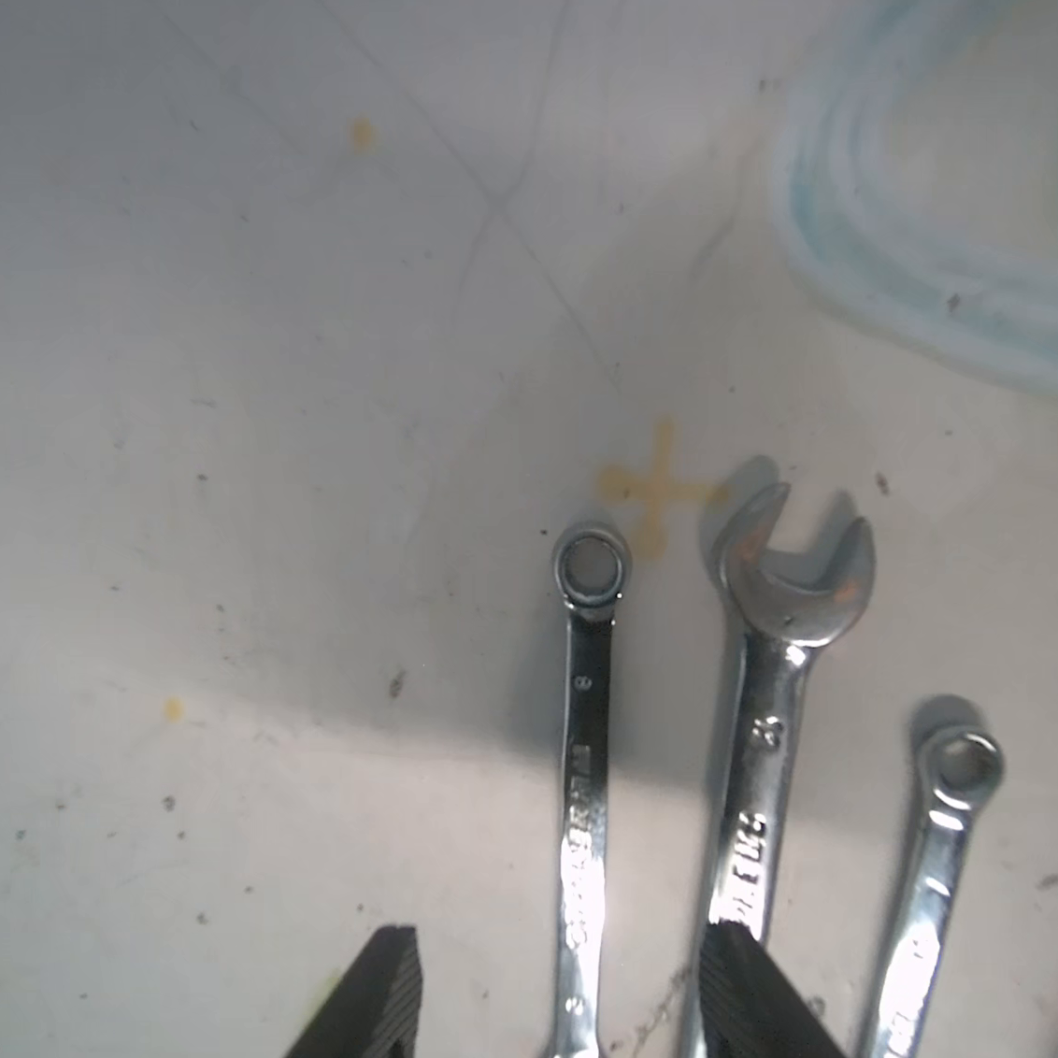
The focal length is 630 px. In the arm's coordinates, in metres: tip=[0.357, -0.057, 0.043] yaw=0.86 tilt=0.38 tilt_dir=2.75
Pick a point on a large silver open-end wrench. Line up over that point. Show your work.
Large silver open-end wrench: at (793, 616)
Spot straight below the gripper: (581, 817)
Offset right in the picture ≈ 0.038 m
Offset up in the picture ≈ 0.040 m
Picture right, in the arm's axes = (cos(yaw), sin(yaw)) = (cos(0.86), sin(0.86)) = (0.652, 0.758)
Picture up, in the arm's axes = (-sin(yaw), cos(yaw)) = (-0.758, 0.652)
Move = offset right · picture right + offset up · picture up = 0.038 · (0.652, 0.758) + 0.040 · (-0.758, 0.652) = (-0.006, 0.055) m
New position = tip + move = (0.357, -0.057) + (-0.006, 0.055) = (0.351, -0.002) m
Distance to move = √((-0.006)² + 0.055²) = 0.055 m
Lined up to begin with (within 0.02 m)? 0.055 ≥ 0.02, so no
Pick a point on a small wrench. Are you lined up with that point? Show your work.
Small wrench: at (588, 553)
Spot straight below the gripper: (581, 817)
Offset right in the picture ≈ 0.001 m
Offset up in the picture ≈ 0.050 m
Picture right, in the arm's axes = (cos(yaw), sin(yaw)) = (cos(0.86), sin(0.86)) = (0.652, 0.758)
Picture up, in the arm's axes = (-sin(yaw), cos(yaw)) = (-0.758, 0.652)
Move = offset right · picture right + offset up · picture up = 0.001 · (0.652, 0.758) + 0.050 · (-0.758, 0.652) = (-0.037, 0.033) m
New position = tip + move = (0.357, -0.057) + (-0.037, 0.033) = (0.320, -0.024) m
Distance to move = √((-0.037)² + 0.033²) = 0.050 m
Lined up (within 0.02 m)? 0.050 ≥ 0.02, so no
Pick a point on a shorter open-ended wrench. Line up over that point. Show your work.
Shorter open-ended wrench: at (955, 756)
Spot straight below the gripper: (581, 817)
Offset right in the picture ≈ 0.068 m
Offset up in the picture ≈ 0.016 m
Picture right, in the arm's axes = (cos(yaw), sin(yaw)) = (cos(0.86), sin(0.86)) = (0.652, 0.758)
Picture up, in the arm's axes = (-sin(yaw), cos(yaw)) = (-0.758, 0.652)
Move = offset right · picture right + offset up · picture up = 0.068 · (0.652, 0.758) + 0.016 · (-0.758, 0.652) = (0.032, 0.062) m
New position = tip + move = (0.357, -0.057) + (0.032, 0.062) = (0.389, 0.005) m
Distance to move = √(0.032² + 0.062²) = 0.070 m
Lined up to begin with (within 0.02 m)? 0.070 ≥ 0.02, so no
